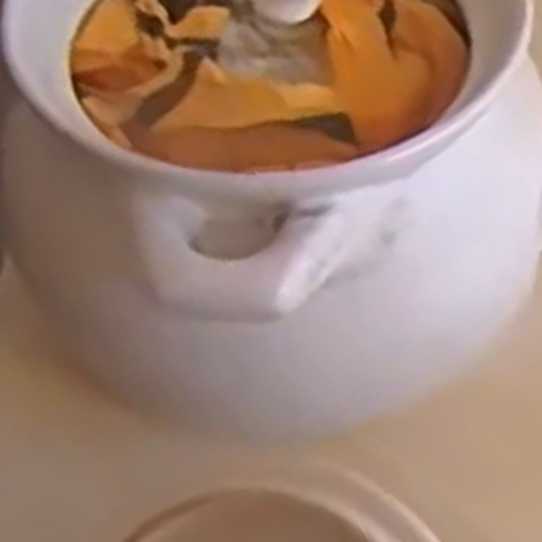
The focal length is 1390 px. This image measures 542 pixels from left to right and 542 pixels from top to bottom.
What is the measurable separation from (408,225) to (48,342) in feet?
0.53

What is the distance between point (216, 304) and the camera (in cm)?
41.7

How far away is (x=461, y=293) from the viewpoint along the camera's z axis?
1.585ft

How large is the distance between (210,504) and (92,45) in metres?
0.18

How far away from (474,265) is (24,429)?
0.591ft

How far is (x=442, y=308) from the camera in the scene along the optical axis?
1.587 feet

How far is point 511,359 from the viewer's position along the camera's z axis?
21.16 inches

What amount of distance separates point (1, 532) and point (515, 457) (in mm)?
191

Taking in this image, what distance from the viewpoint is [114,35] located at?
502 mm

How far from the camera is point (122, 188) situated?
431mm

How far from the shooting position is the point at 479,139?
44.7 cm

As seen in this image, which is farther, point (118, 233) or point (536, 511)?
point (536, 511)

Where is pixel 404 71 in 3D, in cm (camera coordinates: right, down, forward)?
(4.8, -7.1, 49.0)

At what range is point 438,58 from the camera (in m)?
0.49

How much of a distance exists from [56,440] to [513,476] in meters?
0.17

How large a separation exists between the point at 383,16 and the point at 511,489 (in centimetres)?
18.1

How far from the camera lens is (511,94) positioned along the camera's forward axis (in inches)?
17.65

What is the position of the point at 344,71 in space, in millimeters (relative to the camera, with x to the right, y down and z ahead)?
(26, -70, 486)

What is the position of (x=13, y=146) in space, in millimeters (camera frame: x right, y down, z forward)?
(-88, -43, 482)
